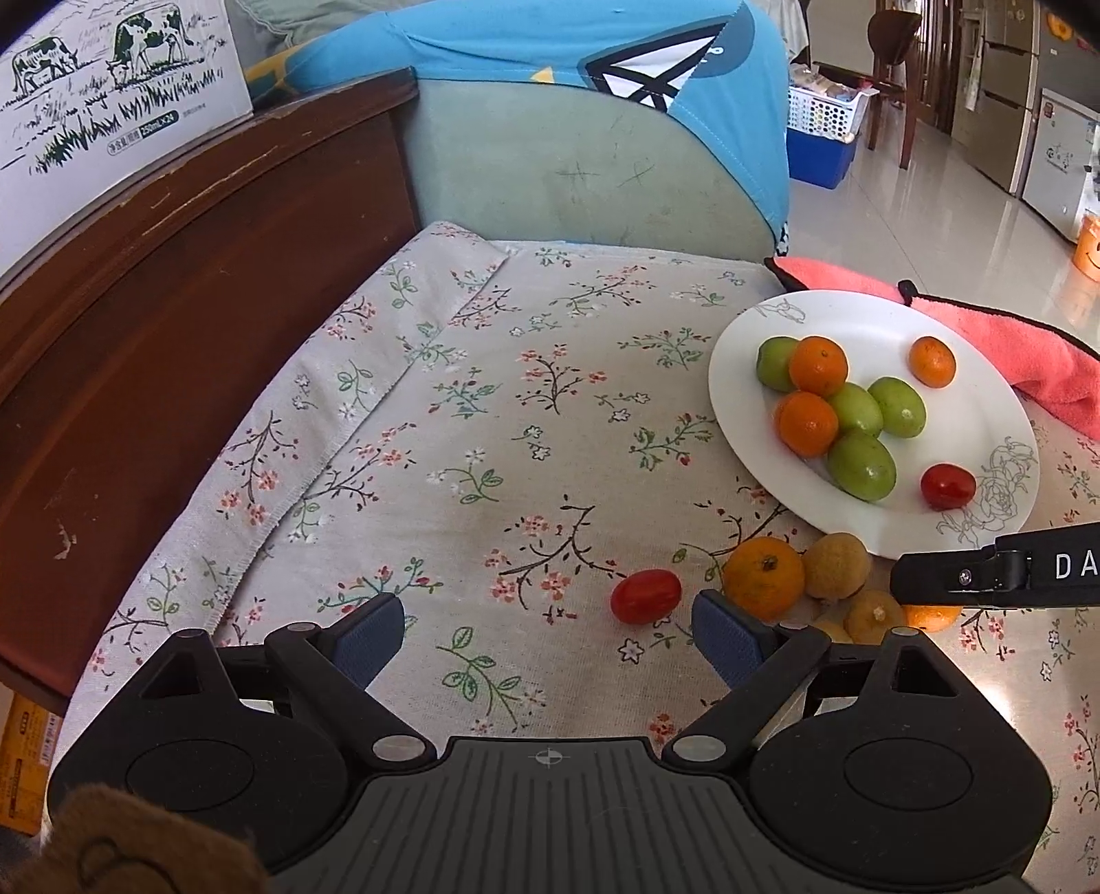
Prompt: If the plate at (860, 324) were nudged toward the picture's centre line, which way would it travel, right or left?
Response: Left.

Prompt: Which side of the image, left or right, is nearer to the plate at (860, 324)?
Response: Right.

